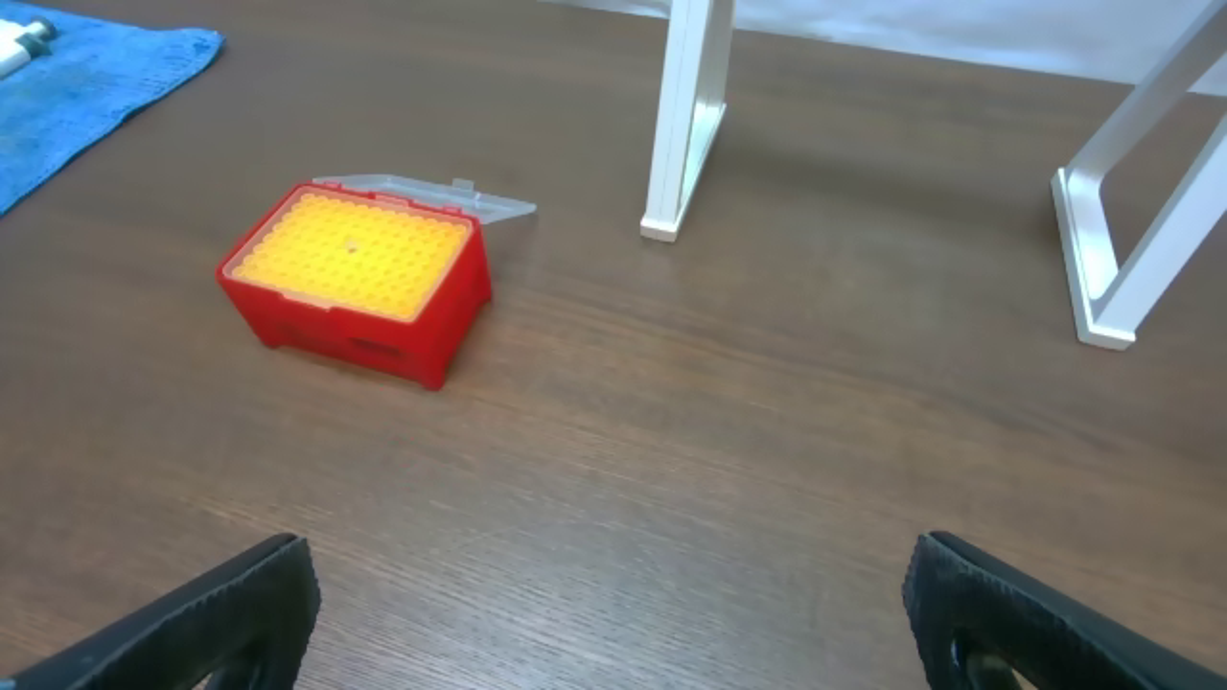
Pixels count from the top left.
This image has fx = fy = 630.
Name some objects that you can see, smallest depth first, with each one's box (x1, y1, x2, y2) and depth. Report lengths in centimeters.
red pipette tip box: [217, 182, 491, 389]; 32.6 cm
white metal frame: [1053, 0, 1227, 349]; 36.4 cm
white metal frame: [640, 0, 734, 242]; 37.4 cm
blue towel: [0, 0, 222, 215]; 55.9 cm

